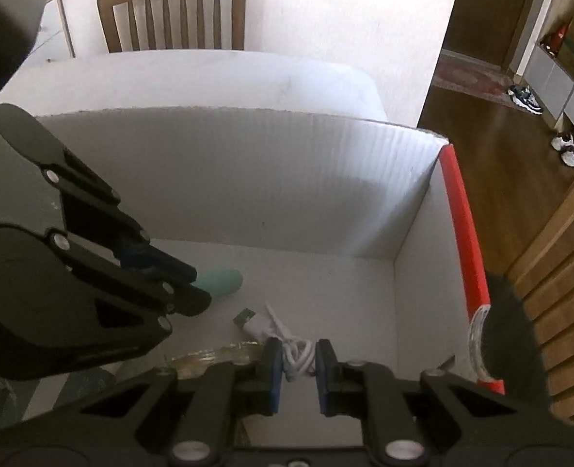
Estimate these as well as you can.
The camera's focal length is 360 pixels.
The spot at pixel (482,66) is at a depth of 90 inches.
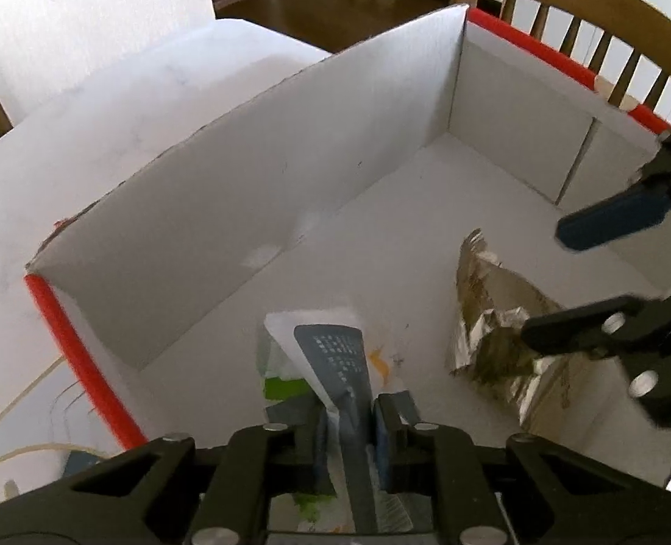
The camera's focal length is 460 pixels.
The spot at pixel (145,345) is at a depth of 9 inches.
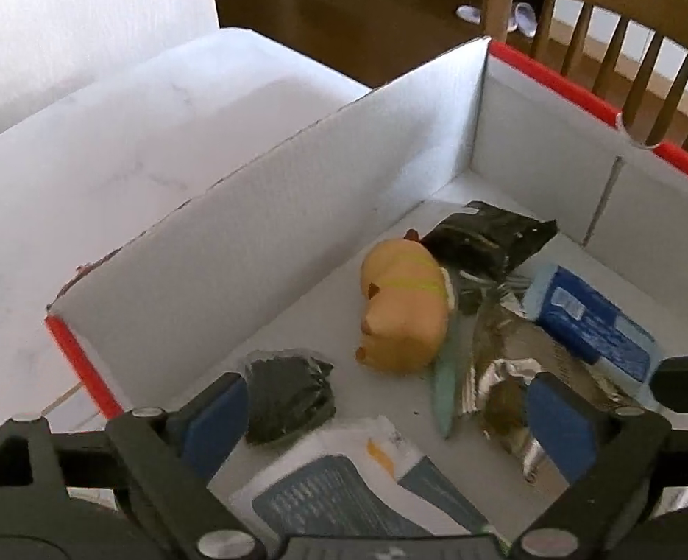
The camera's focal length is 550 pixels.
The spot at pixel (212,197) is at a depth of 9 inches.
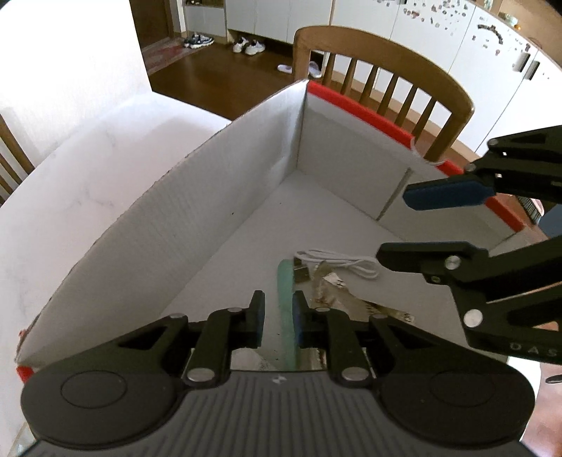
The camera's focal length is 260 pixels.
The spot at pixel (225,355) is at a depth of 3 inches.
